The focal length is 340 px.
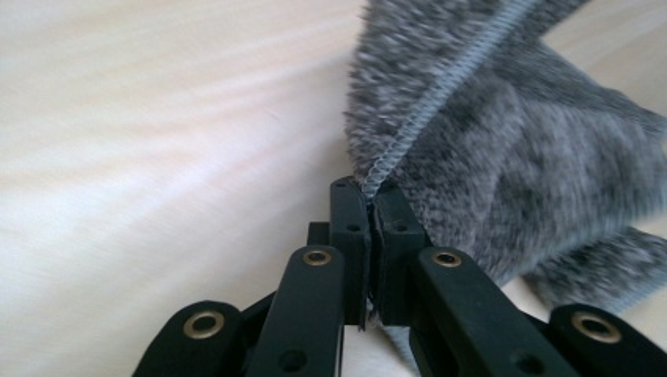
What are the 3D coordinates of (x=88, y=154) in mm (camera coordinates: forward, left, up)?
(124, 90, 13)

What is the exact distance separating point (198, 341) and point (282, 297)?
15 mm

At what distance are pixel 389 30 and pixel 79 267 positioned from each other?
11.9 cm

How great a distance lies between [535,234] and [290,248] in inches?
3.94

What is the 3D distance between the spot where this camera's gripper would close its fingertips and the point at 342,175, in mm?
37

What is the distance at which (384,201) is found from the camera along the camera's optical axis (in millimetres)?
95

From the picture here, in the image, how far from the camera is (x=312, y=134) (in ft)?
0.502

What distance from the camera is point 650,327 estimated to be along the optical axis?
145 mm

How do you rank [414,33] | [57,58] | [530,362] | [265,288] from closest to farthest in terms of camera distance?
[530,362] → [414,33] → [265,288] → [57,58]

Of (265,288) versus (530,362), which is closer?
(530,362)

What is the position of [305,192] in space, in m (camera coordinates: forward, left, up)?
(0.139, 0.011, -0.001)

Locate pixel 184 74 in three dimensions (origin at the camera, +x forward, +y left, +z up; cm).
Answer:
(15.1, 6.6, 5.1)

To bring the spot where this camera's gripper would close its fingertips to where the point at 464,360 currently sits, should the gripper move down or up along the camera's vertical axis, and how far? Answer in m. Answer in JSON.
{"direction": "down", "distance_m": 0.019}

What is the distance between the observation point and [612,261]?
13.6 cm

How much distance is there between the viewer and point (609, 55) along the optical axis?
25.5 cm

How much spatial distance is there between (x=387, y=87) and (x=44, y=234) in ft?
0.384

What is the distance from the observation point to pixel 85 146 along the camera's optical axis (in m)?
0.125

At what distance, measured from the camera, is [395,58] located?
9.4cm

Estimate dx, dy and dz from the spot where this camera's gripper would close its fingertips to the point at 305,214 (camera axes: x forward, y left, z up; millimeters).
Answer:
(21, 20, -3)

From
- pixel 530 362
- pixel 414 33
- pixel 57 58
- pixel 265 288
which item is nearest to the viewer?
pixel 530 362

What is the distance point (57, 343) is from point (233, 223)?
0.060 meters

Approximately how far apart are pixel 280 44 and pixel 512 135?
12.3 cm

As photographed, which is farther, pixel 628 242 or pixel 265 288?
pixel 628 242

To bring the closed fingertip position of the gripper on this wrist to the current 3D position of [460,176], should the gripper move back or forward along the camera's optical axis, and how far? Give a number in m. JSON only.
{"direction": "forward", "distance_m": 0.025}

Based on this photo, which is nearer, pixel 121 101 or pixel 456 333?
pixel 456 333

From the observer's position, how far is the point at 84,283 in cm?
10.6

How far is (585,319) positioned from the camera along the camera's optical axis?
58 mm
